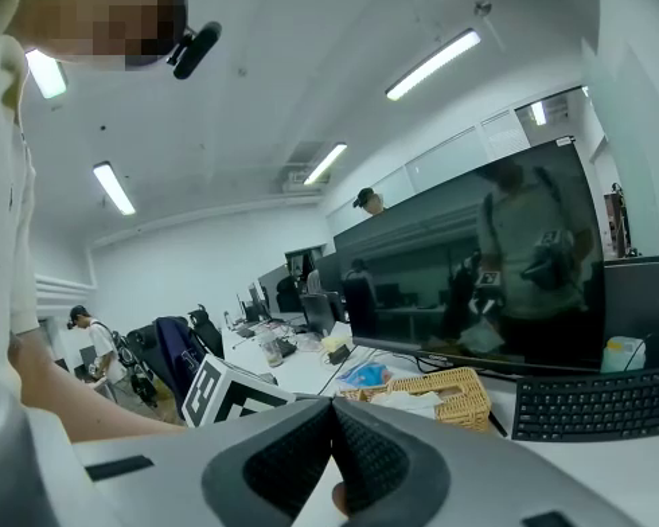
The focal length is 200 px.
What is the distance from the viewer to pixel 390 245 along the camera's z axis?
478 millimetres

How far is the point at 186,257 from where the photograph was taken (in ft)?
10.885

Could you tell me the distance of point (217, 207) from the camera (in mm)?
3504

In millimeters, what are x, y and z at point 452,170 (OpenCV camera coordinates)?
(1625, -1307, 2418)

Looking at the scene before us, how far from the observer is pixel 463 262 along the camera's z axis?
335mm

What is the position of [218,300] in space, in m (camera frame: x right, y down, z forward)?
(-2.053, 0.633, 3.437)

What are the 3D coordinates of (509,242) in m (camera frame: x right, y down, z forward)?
(0.289, -0.044, 0.266)

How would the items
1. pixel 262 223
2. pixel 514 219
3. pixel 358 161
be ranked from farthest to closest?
pixel 262 223
pixel 358 161
pixel 514 219

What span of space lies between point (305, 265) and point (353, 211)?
5.055ft

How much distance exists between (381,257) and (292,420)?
1.533ft

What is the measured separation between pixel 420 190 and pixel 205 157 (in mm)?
3363

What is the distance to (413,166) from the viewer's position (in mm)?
2861

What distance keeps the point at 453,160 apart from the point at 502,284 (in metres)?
2.877

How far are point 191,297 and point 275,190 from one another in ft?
9.149

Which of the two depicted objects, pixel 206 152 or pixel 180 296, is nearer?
pixel 206 152

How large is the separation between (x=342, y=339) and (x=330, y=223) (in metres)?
4.194

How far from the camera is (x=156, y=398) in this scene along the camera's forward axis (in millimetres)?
2005

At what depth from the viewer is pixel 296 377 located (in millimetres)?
721

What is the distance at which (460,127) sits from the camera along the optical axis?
215.4 cm

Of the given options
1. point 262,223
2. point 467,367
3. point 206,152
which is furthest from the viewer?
point 262,223

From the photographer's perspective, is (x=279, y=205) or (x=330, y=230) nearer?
(x=279, y=205)

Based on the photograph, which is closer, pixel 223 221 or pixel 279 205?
pixel 223 221

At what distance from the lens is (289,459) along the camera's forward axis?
2.28 inches
